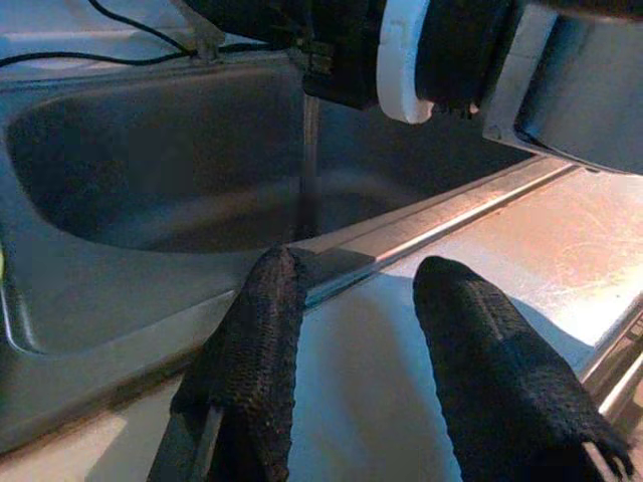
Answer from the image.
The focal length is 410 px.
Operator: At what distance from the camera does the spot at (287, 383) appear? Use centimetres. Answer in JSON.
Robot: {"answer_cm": 7}
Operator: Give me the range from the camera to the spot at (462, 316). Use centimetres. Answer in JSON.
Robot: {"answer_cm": 7}
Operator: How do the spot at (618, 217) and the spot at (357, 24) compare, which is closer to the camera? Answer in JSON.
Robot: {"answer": "spot at (357, 24)"}
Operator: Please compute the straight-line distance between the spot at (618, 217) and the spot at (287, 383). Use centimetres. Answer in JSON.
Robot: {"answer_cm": 20}
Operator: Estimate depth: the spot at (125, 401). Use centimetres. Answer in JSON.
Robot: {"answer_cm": 10}
